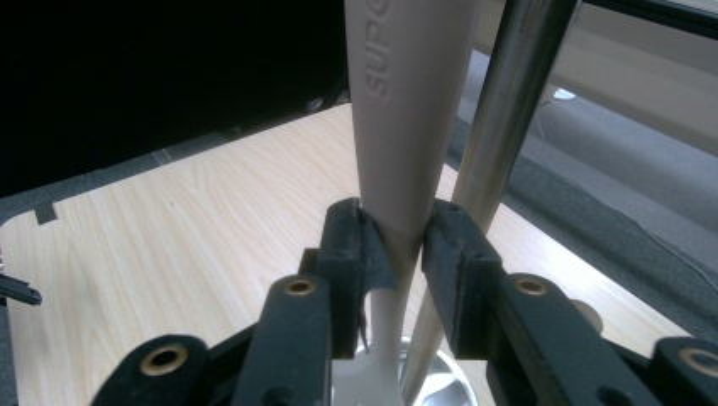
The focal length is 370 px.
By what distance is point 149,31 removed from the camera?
635 millimetres

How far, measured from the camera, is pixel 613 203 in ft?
5.375

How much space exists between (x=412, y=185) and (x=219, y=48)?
0.745 m

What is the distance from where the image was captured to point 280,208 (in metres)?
0.523

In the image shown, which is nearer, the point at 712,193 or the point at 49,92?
the point at 49,92

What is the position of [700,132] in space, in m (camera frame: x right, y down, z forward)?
(1.224, -0.250, 1.310)

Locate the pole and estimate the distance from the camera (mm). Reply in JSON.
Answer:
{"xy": [510, 102], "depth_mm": 138}

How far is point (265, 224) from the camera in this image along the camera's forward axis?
19.75 inches

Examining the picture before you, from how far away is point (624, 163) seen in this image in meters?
1.844

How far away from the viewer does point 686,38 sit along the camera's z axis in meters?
1.233

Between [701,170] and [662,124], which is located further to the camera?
[701,170]

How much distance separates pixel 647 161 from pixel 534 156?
0.593 meters

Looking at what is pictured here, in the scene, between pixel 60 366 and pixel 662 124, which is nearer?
pixel 60 366

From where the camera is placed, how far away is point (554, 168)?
179.3 cm

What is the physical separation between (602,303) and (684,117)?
52.24 inches

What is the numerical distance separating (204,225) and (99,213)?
0.150 metres

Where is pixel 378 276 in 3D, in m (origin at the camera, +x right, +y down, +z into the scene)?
(0.005, 0.018, 0.089)

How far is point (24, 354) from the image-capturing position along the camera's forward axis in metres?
0.368
